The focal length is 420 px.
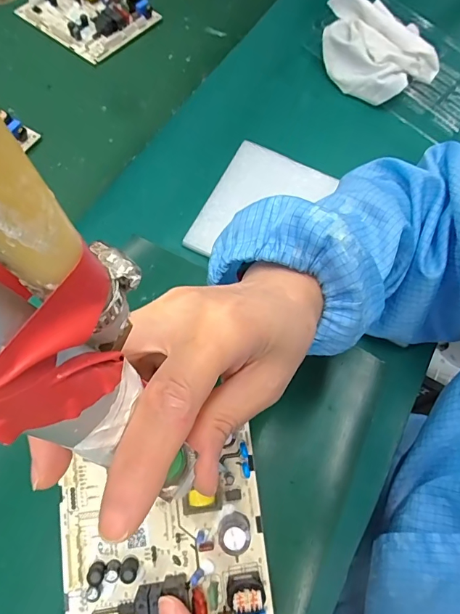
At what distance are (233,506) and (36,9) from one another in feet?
2.094

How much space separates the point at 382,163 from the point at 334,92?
0.709 ft

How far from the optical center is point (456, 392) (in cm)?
28.4

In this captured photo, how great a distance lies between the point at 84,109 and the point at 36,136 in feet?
0.206

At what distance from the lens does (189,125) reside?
0.455m

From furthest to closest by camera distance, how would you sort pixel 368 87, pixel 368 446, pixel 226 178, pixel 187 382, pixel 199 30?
pixel 199 30, pixel 368 87, pixel 226 178, pixel 368 446, pixel 187 382

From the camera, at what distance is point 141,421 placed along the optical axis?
0.404 ft

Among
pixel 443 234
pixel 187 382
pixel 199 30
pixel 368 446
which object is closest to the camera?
pixel 187 382

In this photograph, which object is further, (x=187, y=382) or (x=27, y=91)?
(x=27, y=91)

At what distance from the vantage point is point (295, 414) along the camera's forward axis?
0.348 m

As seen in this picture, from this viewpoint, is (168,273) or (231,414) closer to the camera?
(231,414)

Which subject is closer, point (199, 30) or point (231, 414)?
point (231, 414)

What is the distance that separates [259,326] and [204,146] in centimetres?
34.6

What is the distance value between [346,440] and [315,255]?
0.187 m

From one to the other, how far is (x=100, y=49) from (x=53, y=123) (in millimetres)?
130

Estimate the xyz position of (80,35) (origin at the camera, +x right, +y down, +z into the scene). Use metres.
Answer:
(-0.186, -0.336, 0.533)

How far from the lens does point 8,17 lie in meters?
0.547

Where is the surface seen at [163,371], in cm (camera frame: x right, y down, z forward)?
(-2.1, 2.1, 13.3)

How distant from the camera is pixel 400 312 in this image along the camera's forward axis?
32.6 centimetres

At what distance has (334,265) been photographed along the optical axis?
208 mm

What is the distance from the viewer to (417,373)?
1.177ft

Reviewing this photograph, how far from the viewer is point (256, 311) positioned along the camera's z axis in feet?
0.552

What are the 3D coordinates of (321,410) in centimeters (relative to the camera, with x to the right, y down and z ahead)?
(7.7, 8.7, 34.7)
